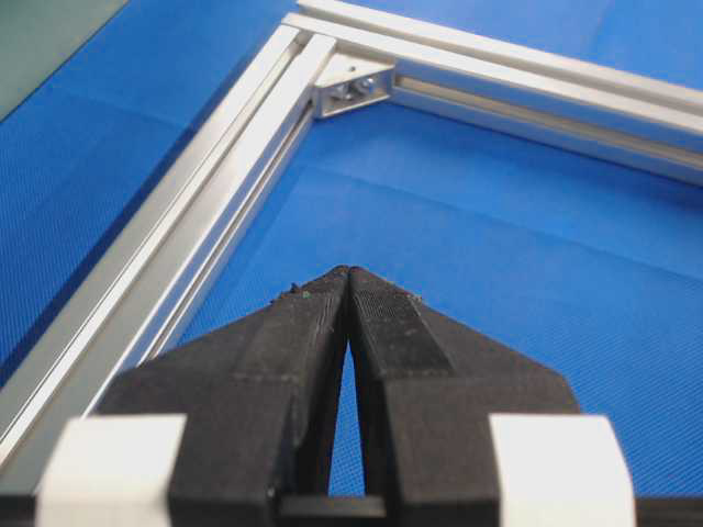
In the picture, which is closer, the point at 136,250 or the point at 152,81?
the point at 136,250

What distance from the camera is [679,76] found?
0.364 metres

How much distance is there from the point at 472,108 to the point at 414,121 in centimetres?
2.8

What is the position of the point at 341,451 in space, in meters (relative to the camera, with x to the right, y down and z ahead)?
(0.001, 0.064, 0.230)

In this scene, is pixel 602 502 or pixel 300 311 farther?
pixel 300 311

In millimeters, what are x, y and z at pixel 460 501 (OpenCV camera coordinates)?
(11, 21, 61)

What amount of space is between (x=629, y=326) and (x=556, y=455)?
0.221m

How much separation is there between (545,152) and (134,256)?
0.631 ft

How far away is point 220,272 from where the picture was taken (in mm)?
276

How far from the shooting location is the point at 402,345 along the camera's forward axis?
90 millimetres

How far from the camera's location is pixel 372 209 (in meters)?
0.301

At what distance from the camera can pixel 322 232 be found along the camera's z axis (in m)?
0.292

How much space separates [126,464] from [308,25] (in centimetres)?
31.0

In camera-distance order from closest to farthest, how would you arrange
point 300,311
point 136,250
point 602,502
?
1. point 602,502
2. point 300,311
3. point 136,250

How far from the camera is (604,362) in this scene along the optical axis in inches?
10.11

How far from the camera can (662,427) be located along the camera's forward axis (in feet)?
0.790

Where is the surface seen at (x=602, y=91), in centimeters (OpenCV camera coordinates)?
(11.8, -7.5, 31.3)

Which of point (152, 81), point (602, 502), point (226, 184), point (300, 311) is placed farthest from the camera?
point (152, 81)

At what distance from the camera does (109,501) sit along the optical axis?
0.062m

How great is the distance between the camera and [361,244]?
289 millimetres

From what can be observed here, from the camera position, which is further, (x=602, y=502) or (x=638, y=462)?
(x=638, y=462)

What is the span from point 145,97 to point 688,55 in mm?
288

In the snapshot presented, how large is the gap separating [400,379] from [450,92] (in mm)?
278
